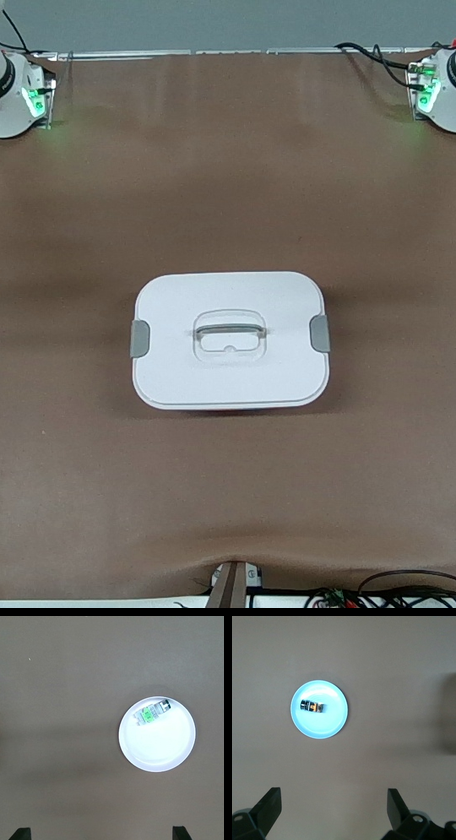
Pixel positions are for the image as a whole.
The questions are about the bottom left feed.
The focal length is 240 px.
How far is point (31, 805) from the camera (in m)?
0.64
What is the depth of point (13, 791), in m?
0.63
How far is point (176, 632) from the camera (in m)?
0.54
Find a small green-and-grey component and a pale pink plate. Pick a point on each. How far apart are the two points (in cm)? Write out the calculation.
Small green-and-grey component: pixel (151, 712), depth ≈ 55.3 cm
Pale pink plate: pixel (159, 749), depth ≈ 59.9 cm
Difference across the image ≈ 9.1 cm
Depth difference = 59.9 - 55.3 = 4.6 cm
Straight-line distance = sqrt(difference across the image^2 + depth difference^2) = sqrt(9.1^2 + 4.6^2) = 10.2 cm
